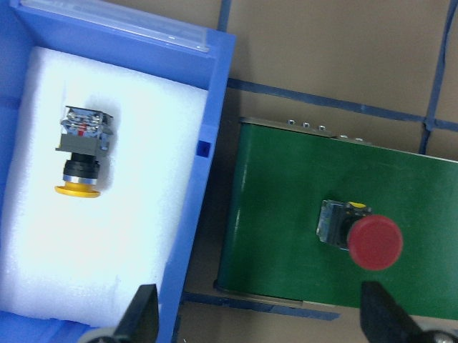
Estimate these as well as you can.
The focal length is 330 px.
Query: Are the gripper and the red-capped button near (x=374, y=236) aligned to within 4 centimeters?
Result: no
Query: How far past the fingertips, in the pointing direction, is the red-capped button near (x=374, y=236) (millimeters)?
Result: 78 millimeters
